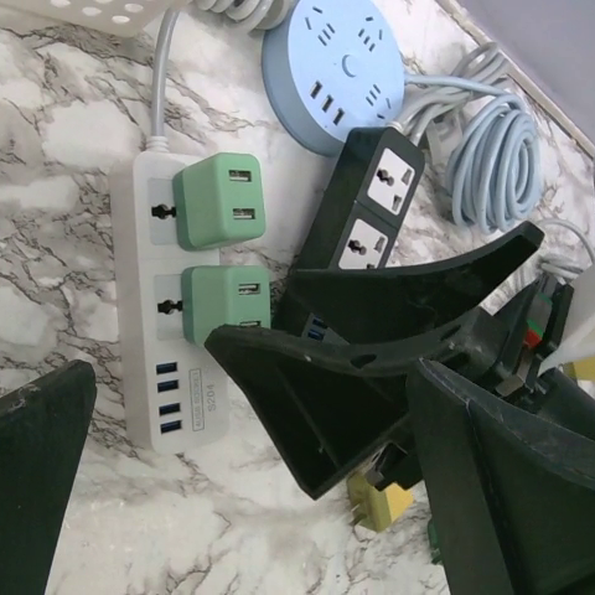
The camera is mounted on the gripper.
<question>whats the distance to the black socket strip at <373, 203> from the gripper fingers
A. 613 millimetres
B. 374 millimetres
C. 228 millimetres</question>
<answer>C. 228 millimetres</answer>
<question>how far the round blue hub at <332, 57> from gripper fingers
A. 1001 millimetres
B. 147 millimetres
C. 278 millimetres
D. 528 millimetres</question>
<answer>C. 278 millimetres</answer>
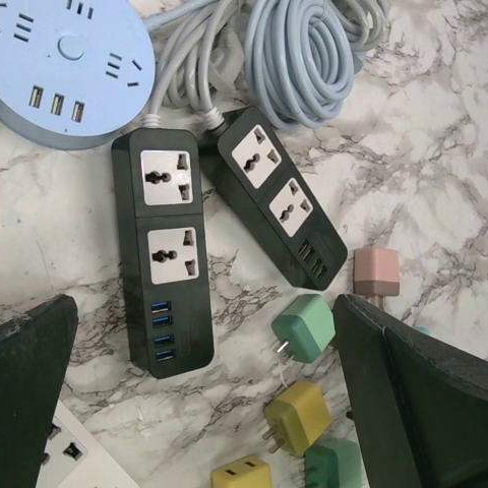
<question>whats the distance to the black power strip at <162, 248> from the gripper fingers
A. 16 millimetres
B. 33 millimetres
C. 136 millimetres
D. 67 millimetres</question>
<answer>C. 136 millimetres</answer>
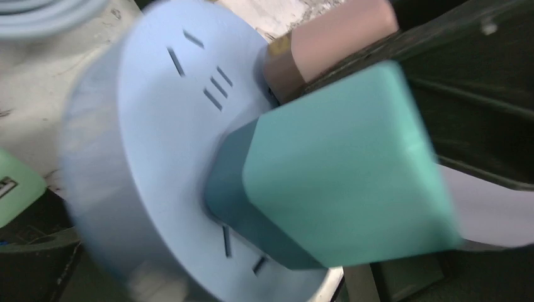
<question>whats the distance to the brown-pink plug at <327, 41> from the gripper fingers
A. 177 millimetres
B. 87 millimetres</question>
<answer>B. 87 millimetres</answer>
